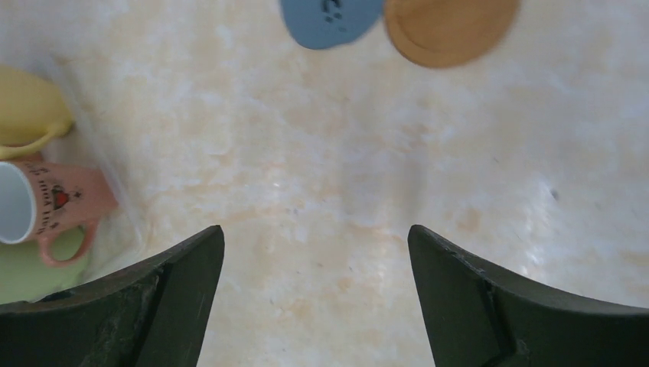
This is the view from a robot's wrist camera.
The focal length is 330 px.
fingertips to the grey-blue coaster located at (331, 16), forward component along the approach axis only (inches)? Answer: 7.5
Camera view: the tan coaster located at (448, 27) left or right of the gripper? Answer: right
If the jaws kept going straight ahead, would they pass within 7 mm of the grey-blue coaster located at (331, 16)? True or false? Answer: false
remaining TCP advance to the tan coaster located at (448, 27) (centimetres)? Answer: 15.5
